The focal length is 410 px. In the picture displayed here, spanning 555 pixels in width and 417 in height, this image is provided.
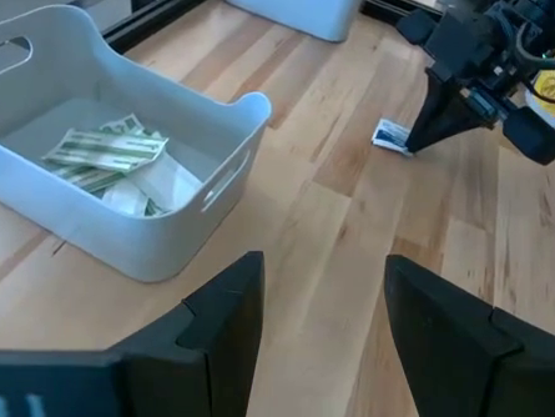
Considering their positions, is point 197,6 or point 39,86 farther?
point 197,6

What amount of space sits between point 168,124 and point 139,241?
5.94 inches

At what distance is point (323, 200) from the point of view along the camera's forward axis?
0.345 m

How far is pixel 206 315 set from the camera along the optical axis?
7.1 centimetres

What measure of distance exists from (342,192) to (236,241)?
0.109m

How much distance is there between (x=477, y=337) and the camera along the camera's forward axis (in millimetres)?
63

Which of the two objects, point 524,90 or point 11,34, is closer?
point 11,34

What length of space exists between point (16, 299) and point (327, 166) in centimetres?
25.6

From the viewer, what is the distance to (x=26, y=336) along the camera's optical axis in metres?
0.236

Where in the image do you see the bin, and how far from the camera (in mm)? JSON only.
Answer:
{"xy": [94, 217], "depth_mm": 222}

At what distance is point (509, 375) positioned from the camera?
0.181 ft

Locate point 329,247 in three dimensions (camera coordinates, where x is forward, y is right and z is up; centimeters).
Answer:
(31.5, 4.1, -3.1)

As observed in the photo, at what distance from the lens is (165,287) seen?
0.885 feet

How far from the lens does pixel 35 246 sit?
272mm

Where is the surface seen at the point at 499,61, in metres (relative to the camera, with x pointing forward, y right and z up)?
(0.312, 0.177, 0.117)

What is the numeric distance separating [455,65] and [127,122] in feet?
0.900

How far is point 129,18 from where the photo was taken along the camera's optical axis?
1.431ft

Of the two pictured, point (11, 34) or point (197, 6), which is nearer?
point (11, 34)
